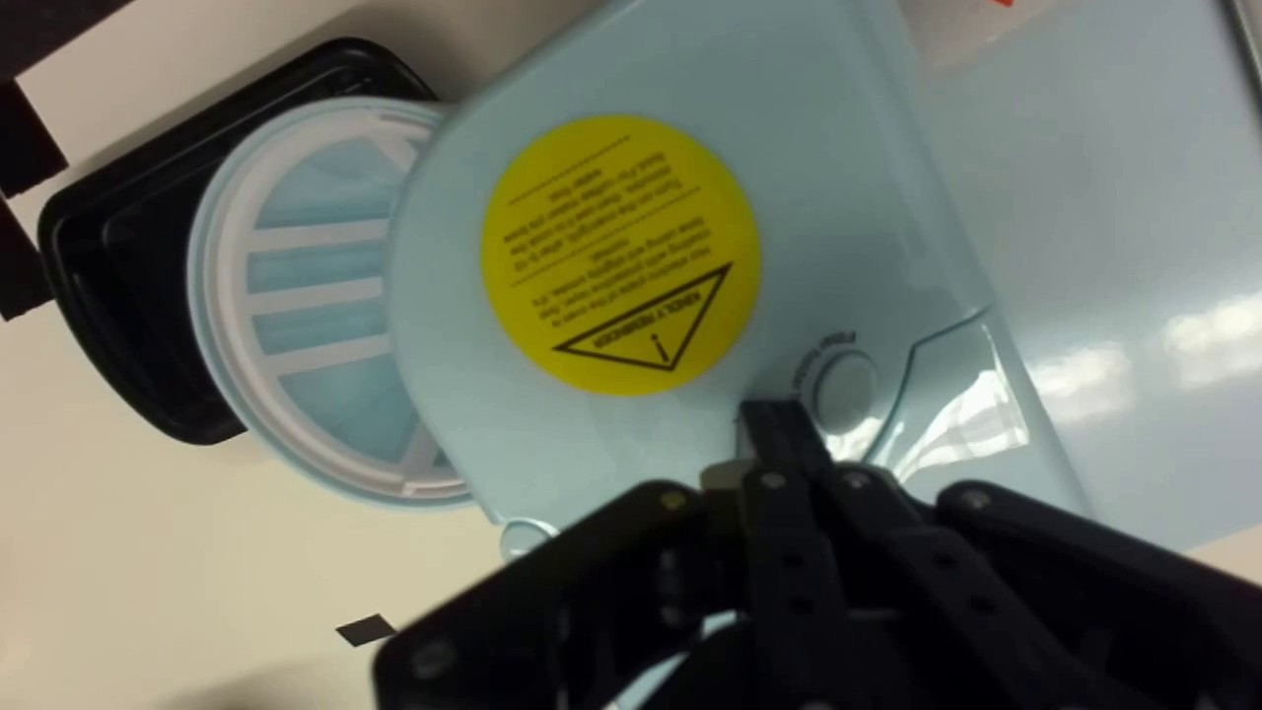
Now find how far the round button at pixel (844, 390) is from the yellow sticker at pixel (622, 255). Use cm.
Approx. 6.0 centimetres
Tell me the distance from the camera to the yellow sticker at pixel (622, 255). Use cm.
Approx. 16.6 centimetres
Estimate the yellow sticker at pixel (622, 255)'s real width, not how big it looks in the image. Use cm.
Approx. 6.5 centimetres
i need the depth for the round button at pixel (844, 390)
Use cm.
Approx. 16.9 centimetres
